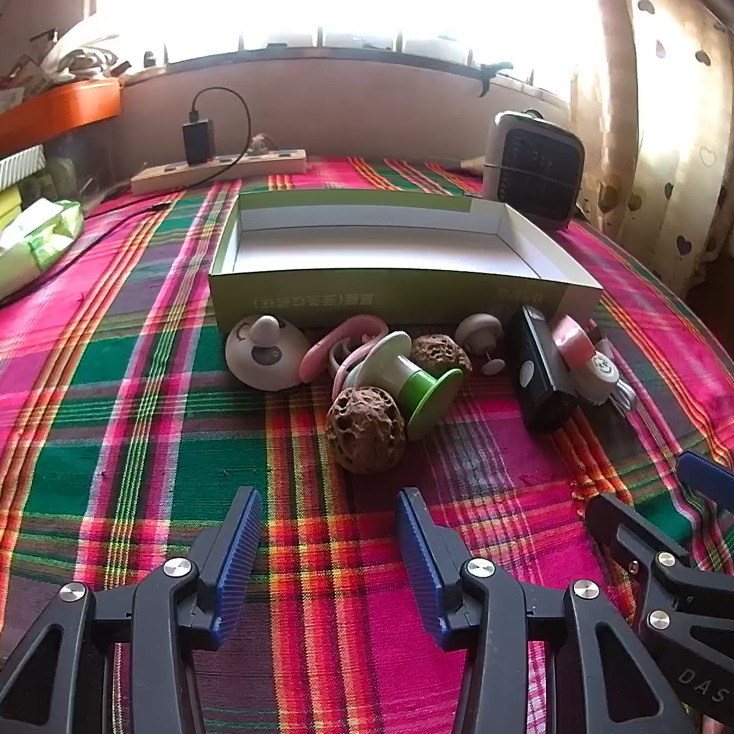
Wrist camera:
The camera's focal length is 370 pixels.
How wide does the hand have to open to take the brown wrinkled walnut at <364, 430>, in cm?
Probably around 2.8 cm.
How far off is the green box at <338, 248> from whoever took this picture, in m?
0.255 m or so.
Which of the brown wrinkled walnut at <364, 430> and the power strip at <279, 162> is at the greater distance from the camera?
My answer is the power strip.
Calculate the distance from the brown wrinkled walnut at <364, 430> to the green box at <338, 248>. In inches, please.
7.2 in
